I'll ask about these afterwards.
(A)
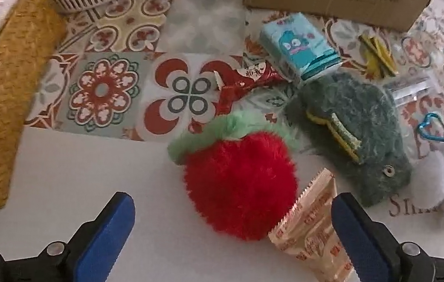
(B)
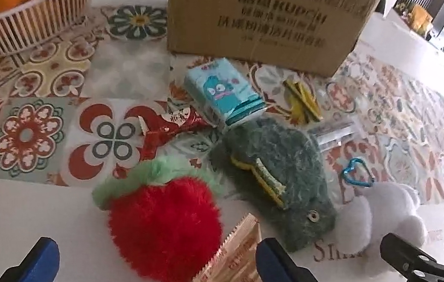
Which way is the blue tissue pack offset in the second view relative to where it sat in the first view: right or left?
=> Left
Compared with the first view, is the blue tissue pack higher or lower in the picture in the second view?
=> Lower
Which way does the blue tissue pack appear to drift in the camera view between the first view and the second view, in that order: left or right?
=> Left
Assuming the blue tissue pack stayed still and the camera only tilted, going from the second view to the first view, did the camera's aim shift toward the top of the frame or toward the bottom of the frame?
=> Toward the bottom of the frame
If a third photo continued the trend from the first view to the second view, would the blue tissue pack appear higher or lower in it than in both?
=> Lower
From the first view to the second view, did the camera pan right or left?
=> Right
